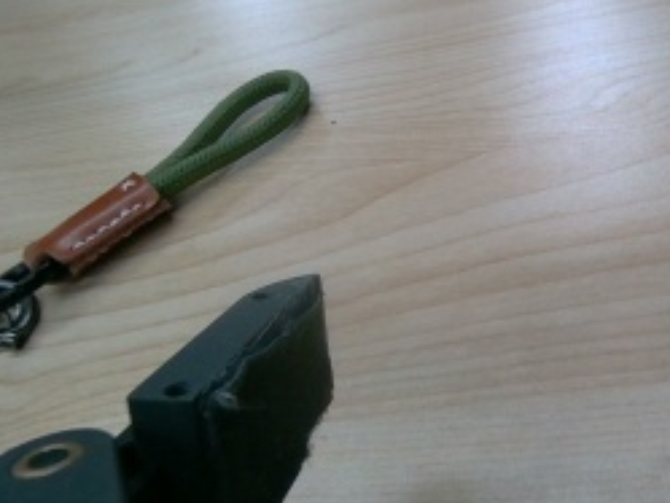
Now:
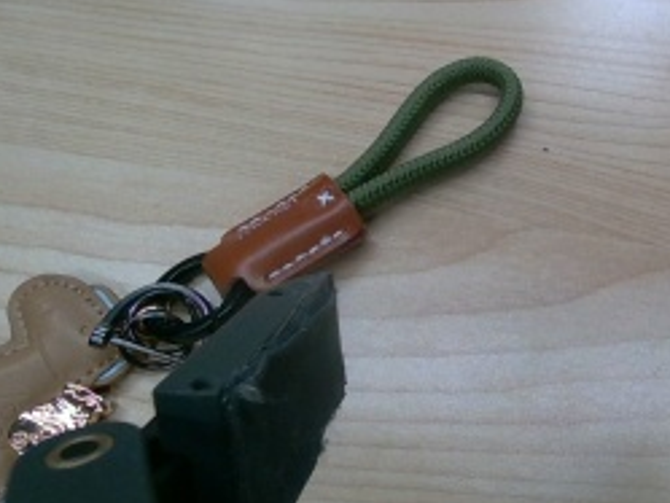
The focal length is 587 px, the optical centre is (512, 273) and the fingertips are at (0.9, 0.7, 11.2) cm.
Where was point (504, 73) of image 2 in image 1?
[291, 77]
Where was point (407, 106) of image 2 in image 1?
[210, 117]
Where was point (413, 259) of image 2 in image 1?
[215, 221]
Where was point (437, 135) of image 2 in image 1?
[231, 130]
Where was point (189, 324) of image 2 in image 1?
[6, 301]
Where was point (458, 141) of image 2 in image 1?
[248, 128]
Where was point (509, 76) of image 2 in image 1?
[295, 78]
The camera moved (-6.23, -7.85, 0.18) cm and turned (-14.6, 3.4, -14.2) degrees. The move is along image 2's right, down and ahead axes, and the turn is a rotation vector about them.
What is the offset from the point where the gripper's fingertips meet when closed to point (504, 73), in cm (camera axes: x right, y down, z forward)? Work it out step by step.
Match in image 1: (291, 77)
Lens distortion: small
Corrected for the turn = (291, 77) rotated by (14.6, -3.4, 14.2) degrees = (300, -181)
Shift in y = -181 - 73 = -254 px
Pixels from centre = -181 - 273 = -454 px
Depth = (focal length * move down - pixels from centre * move ahead) / shift = (587 * (-7.85) - (-454) * 0.18) / (-254) = (-4607.95 - (-81.72)) / (-254) = -4526.23 / (-254) = 17.8 cm
Right of the camera = (x - centre x) * depth / focal length = (504 - 512) * 17.8 / 587 = -0.2 cm
Down from the camera = (y - centre y) * depth / focal length = (73 - 273) * 17.8 / 587 = -6.1 cm
Offset = (right, down, depth) - fingertips = (-0.2, -6.1, 17.8) - (0.9, 0.7, 11.2) = (-1.1, -6.8, 6.6) cm
Between the fingers? no
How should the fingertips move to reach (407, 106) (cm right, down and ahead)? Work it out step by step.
Match in image 1: (210, 117)
Lens distortion: small
Corrected for the turn = (210, 117) rotated by (14.6, -3.4, 14.2) degrees = (198, -157)
Shift in y = -157 - 106 = -263 px
Pixels from centre = -157 - 273 = -430 px
Depth = (focal length * move down - pixels from centre * move ahead) / shift = (587 * (-7.85) - (-430) * 0.18) / (-263) = (-4607.95 - (-77.4)) / (-263) = -4530.55 / (-263) = 17.2 cm
Right of the camera = (x - centre x) * depth / focal length = (407 - 512) * 17.2 / 587 = -3.1 cm
Down from the camera = (y - centre y) * depth / focal length = (106 - 273) * 17.2 / 587 = -4.9 cm
Offset = (right, down, depth) - fingertips = (-3.1, -4.9, 17.2) - (0.9, 0.7, 11.2) = (-4.0, -5.6, 6.0) cm
Between the fingers? no
